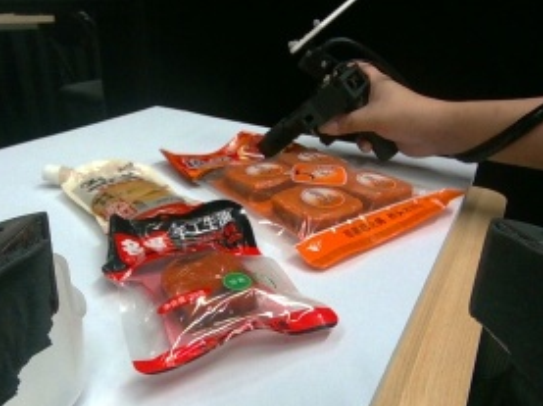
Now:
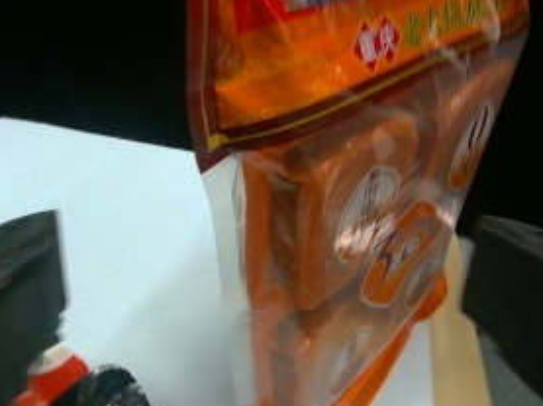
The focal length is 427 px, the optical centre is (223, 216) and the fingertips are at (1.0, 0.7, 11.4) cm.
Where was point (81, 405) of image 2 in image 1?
[208, 209]
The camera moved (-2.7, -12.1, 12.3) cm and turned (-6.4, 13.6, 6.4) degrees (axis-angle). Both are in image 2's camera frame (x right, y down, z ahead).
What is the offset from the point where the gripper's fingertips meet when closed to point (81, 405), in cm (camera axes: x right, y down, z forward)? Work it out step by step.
Match in image 1: (208, 209)
Lens distortion: small
Corrected for the turn = (208, 209) rotated by (6.4, -13.6, -6.4) degrees = (100, 167)
Shift in y = 167 - 405 = -238 px
Pixels from centre = 167 - 216 = -49 px
Depth = (focal length * move down - pixels from centre * move ahead) / shift = (427 * (-12.1) - (-49) * 12.3) / (-238) = (-5166.7 - (-602.7)) / (-238) = -4564 / (-238) = 19.2 cm
Right of the camera = (x - centre x) * depth / focal length = (81 - 223) * 19.2 / 427 = -6.4 cm
Down from the camera = (y - centre y) * depth / focal length = (405 - 216) * 19.2 / 427 = 8.5 cm
From the fingertips = (right, down, depth) - fingertips = (-6.4, 8.5, 19.2) - (1.0, 0.7, 11.4) = (-7.4, 7.8, 7.8) cm
Between the fingers? no
